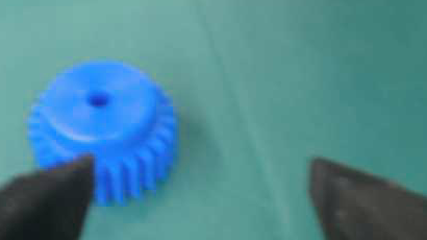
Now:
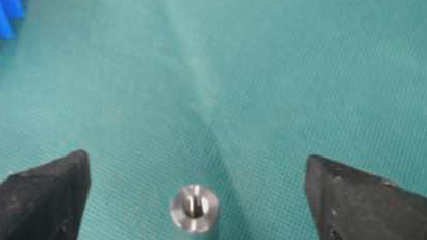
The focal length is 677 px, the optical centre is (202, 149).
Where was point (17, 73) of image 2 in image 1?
[166, 202]
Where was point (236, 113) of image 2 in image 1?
[306, 238]
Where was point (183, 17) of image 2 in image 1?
[273, 174]
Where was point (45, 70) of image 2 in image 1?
[184, 201]
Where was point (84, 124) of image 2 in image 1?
[208, 238]
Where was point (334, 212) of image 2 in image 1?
on the gripper
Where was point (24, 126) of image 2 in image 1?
[170, 236]
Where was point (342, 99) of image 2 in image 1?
hidden
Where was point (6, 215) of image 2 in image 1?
on the gripper
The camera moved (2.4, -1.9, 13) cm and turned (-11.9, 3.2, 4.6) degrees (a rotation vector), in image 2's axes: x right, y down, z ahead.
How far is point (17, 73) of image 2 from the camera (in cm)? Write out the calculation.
Match in image 1: (166, 202)
Lens distortion: small
Corrected for the turn = (166, 202) rotated by (11.9, -3.2, -4.6) degrees = (126, 65)
Disparity in x = 126 − 17 = 109 px
Pixels from centre = 126 − 202 = -76 px
Depth = (focal length × move right − pixels from centre × move ahead) / disparity = (677 × 2.4 − (-76) × 13) / 109 = (1624.8 − (-988)) / 109 = 2612.8 / 109 = 24.0 cm
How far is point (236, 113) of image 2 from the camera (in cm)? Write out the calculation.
Match in image 1: (306, 238)
Lens distortion: small
Corrected for the turn = (306, 238) rotated by (11.9, -3.2, -4.6) degrees = (268, 90)
Disparity in x = 268 − 236 = 32 px
Pixels from centre = 268 − 202 = 66 px
Depth = (focal length × move right − pixels from centre × move ahead) / disparity = (677 × 2.4 − 66 × 13) / 32 = (1624.8 − 858) / 32 = 766.8 / 32 = 24.0 cm
